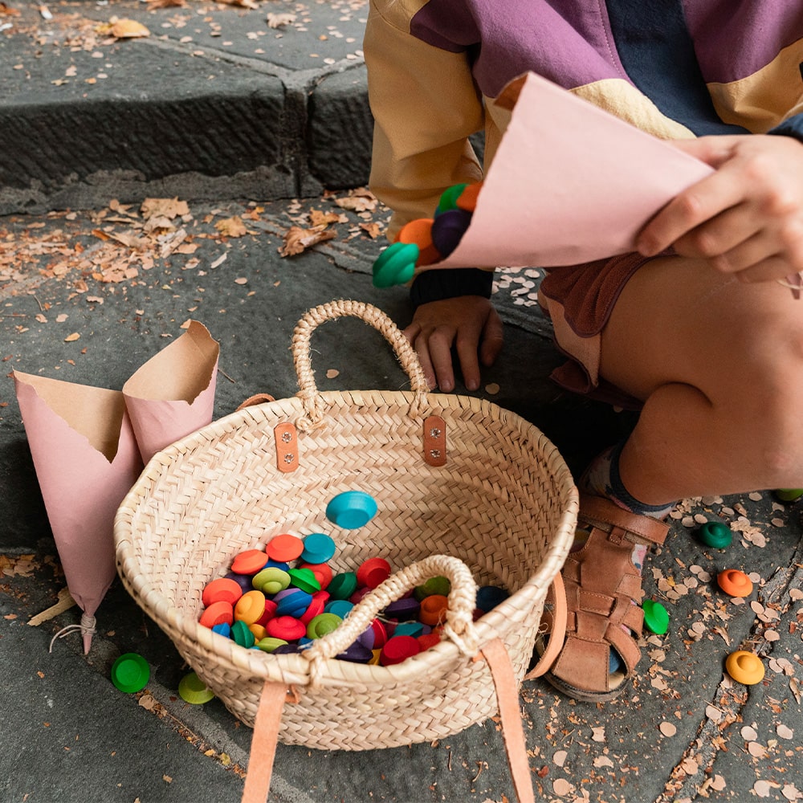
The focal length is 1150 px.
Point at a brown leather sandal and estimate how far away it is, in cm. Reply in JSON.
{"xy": [603, 601], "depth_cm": 86.1}
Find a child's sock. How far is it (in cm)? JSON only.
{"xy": [614, 485], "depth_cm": 86.4}
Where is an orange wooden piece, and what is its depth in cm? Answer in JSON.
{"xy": [420, 239], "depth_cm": 65.9}
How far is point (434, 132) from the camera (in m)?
0.947
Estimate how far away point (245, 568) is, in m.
0.880
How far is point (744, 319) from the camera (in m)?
0.758
